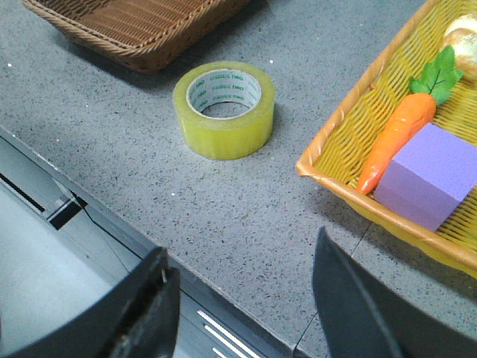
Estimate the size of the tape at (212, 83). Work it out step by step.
Real size ≈ 10.2 cm
Opposite edges: (176, 110), (273, 110)
Size in pixels = 273 - 176 = 97 px
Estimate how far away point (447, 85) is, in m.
0.394
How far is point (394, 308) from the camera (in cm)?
7.5
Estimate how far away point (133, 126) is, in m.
0.441
